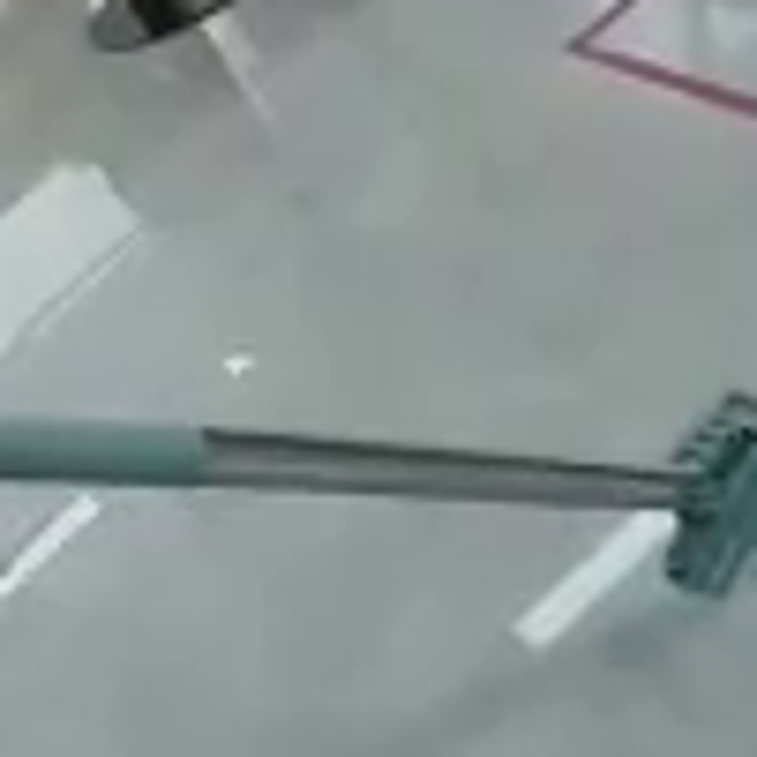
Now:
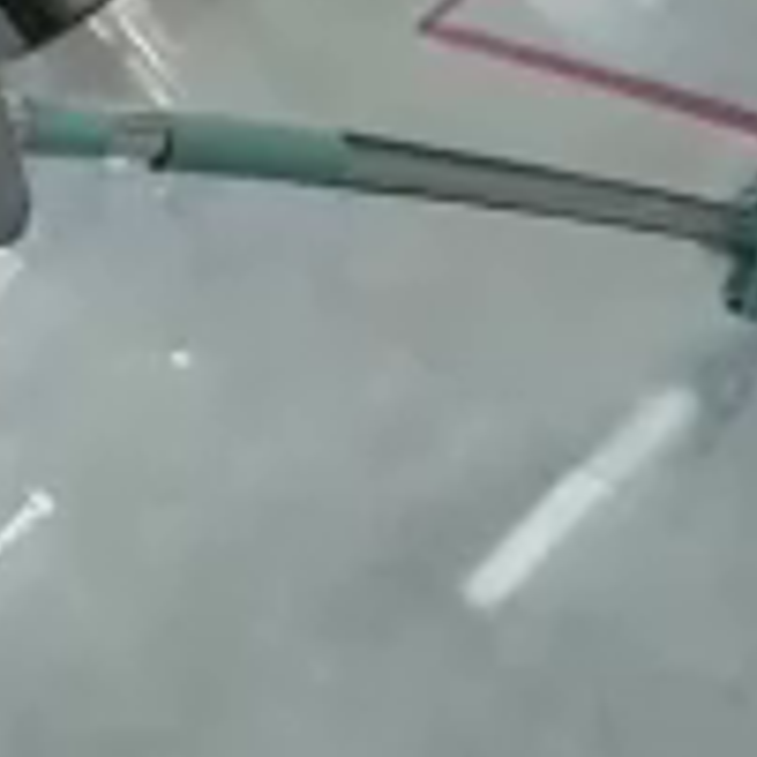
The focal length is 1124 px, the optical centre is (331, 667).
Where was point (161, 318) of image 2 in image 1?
[285, 310]
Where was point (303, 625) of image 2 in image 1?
[433, 622]
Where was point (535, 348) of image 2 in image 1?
[683, 365]
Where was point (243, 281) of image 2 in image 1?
[374, 280]
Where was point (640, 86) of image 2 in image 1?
out of view
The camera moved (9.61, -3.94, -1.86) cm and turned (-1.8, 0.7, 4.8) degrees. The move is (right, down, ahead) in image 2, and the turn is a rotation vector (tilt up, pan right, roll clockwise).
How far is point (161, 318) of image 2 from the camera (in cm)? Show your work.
Match in image 1: (285, 310)
Lens distortion: too large to triangulate
Depth: about 129.5 cm
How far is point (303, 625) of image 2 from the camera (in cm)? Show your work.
Match in image 1: (433, 622)
Lens distortion: small
With the camera's turn undone = (433, 622) rotated by (1.8, -0.7, -4.8) degrees = (414, 579)
Parallax in x = 414 - 303 = 111 px
Pixels from centre = 414 - 331 = 83 px
Depth = (focal length * move right - pixels from centre * move ahead) / parallax = (1124 * 9.61 - 83 * (-1.86)) / 111 = (10801.64 - (-154.38)) / 111 = 10956.02 / 111 = 98.7 cm
